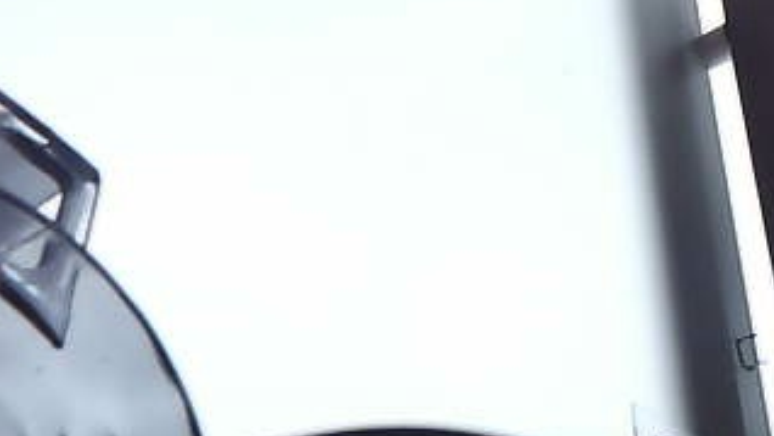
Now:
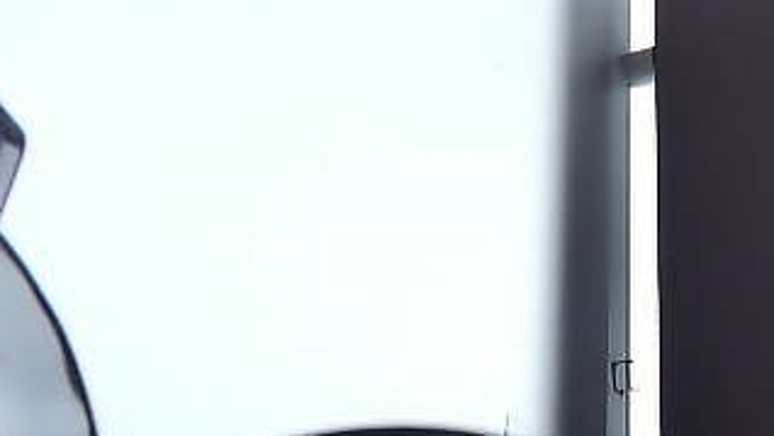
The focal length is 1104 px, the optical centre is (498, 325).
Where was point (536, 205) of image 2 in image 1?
[628, 197]
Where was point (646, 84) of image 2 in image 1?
[723, 61]
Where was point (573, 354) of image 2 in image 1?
[692, 336]
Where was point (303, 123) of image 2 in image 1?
[381, 153]
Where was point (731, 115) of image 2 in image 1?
out of view
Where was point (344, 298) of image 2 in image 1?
[448, 311]
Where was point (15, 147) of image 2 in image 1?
[92, 183]
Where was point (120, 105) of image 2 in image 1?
[208, 163]
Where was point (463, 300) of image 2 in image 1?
[568, 298]
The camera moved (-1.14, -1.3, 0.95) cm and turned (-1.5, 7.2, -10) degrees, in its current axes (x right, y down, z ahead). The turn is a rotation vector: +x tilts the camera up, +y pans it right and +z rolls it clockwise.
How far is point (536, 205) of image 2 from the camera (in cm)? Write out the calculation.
Same point in image 1: (628, 197)
Lens distortion: small
Corrected for the turn = (628, 197) rotated by (1.5, -7.2, 10) degrees = (512, 181)
Parallax in x = 512 − 536 = -24 px
Pixels from centre = 512 − 498 = 14 px
Depth = (focal length × move right − pixels from centre × move ahead) ÷ parallax = (1104 × (-1.14) − 14 × 0.95) ÷ (-24) = (-1258.56 − 13.3) ÷ (-24) = -1271.86 ÷ (-24) = 53.0 cm
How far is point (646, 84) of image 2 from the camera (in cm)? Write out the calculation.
Same point in image 1: (723, 61)
Lens distortion: small
Corrected for the turn = (723, 61) rotated by (1.5, -7.2, 10) degrees = (627, 67)
Parallax in x = 627 − 646 = -19 px
Pixels from centre = 627 − 498 = 129 px
Depth = (focal length × move right − pixels from centre × move ahead) ÷ parallax = (1104 × (-1.14) − 129 × 0.95) ÷ (-19) = (-1258.56 − 122.55) ÷ (-19) = -1381.11 ÷ (-19) = 72.7 cm
